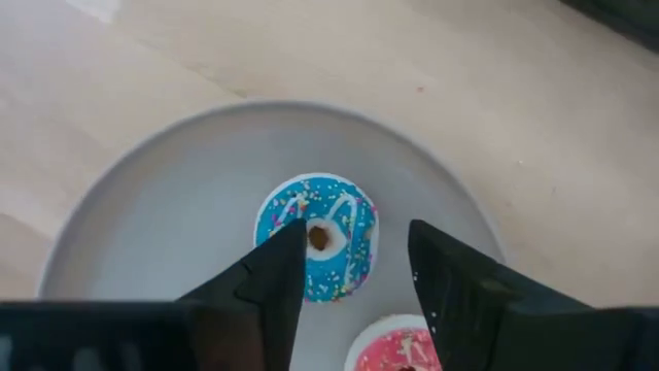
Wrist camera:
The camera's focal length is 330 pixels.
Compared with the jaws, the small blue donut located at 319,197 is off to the left.
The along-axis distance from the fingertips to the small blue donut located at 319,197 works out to 2 centimeters.
